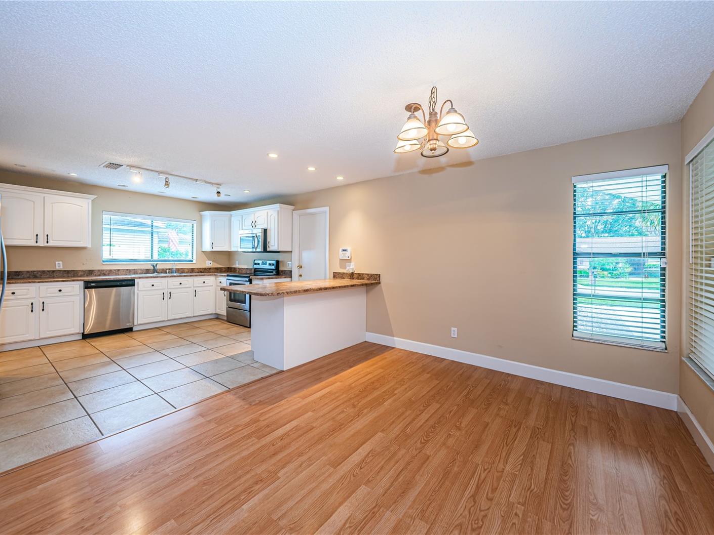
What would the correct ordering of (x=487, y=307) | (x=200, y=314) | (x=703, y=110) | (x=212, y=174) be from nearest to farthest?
(x=703, y=110), (x=487, y=307), (x=212, y=174), (x=200, y=314)

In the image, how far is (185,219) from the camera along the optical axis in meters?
6.33

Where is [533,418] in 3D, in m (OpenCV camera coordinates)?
(1.45, 1.23, 2.43)

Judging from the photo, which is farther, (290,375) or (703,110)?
(290,375)

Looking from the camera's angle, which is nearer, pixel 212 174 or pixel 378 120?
pixel 378 120

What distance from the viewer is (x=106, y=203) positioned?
17.4ft

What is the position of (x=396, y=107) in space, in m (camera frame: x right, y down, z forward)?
(0.31, -1.27, 2.39)

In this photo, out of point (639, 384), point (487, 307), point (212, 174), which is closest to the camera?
point (639, 384)

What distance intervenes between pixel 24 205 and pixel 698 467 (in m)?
7.54

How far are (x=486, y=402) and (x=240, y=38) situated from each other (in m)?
3.25

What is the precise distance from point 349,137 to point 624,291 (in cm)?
300

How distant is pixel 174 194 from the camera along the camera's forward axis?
5733mm

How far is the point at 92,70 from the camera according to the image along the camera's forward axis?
199 centimetres

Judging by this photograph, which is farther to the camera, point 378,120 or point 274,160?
point 274,160

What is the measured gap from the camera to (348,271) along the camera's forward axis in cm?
480

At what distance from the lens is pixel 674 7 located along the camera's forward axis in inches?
55.9

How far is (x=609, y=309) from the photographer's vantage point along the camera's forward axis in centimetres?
284

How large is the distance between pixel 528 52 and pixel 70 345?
622 centimetres

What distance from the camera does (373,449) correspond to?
2061 mm

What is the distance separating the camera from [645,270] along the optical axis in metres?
2.67

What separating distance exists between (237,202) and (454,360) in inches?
212

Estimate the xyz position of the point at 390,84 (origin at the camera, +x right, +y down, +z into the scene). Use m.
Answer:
(0.24, -1.26, 2.07)

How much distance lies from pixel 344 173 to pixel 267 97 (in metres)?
2.02
